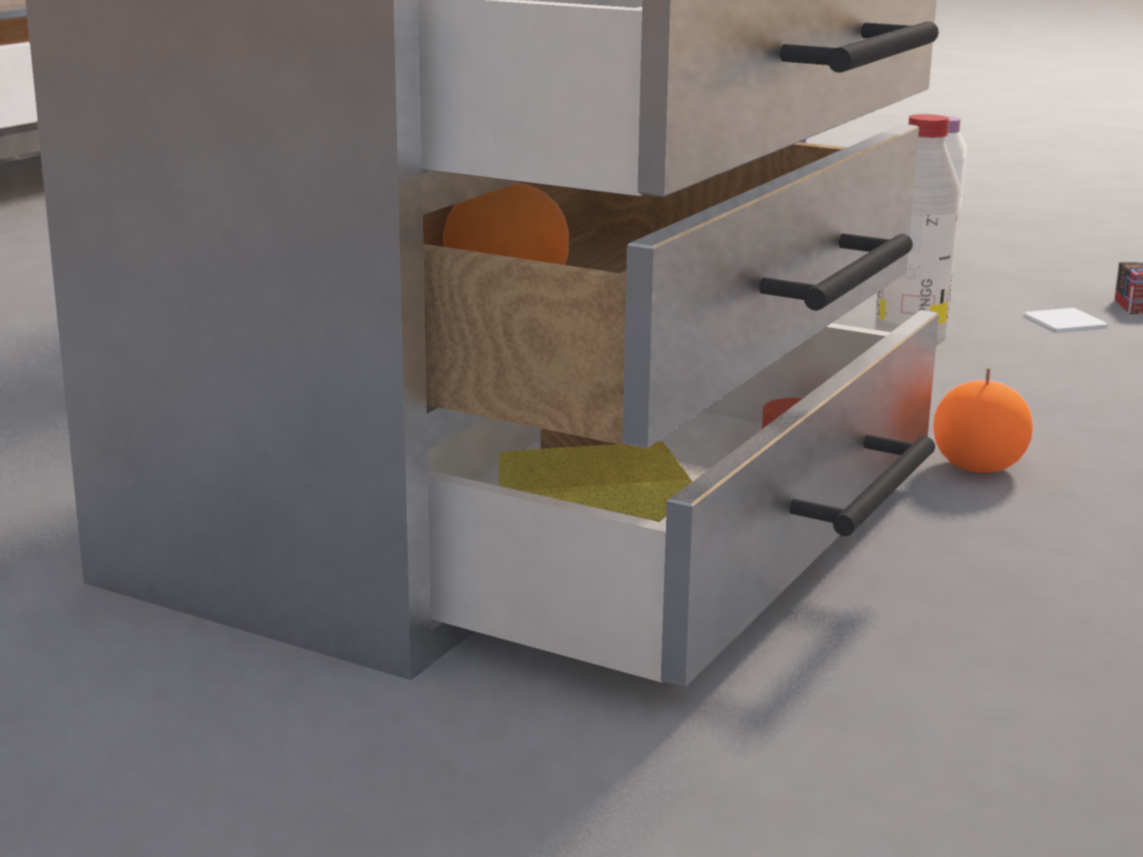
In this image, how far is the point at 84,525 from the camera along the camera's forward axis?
84.2cm

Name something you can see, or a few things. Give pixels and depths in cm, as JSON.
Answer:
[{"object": "tile", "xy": [1065, 320], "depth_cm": 132.8}]

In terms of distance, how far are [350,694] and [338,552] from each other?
65mm

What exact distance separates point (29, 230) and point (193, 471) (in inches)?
35.30

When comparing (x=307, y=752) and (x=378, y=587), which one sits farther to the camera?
(x=378, y=587)

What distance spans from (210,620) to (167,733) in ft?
0.35

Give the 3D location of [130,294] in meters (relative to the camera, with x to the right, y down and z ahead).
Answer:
(-0.209, -0.063, 0.778)

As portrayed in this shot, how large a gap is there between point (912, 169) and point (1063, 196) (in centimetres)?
92.0

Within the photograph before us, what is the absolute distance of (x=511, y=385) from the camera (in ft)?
2.36

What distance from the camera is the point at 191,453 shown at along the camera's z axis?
0.79 m

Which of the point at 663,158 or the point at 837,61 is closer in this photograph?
the point at 663,158

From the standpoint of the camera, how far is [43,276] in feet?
4.70

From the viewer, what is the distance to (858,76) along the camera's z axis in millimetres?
827

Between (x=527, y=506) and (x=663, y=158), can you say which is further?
(x=527, y=506)

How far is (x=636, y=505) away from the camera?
86.5 cm

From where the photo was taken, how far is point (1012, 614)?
833 millimetres

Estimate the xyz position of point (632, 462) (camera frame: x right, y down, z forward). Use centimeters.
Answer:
(3.3, 1.8, 89.1)

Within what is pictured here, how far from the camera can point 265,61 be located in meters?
0.70
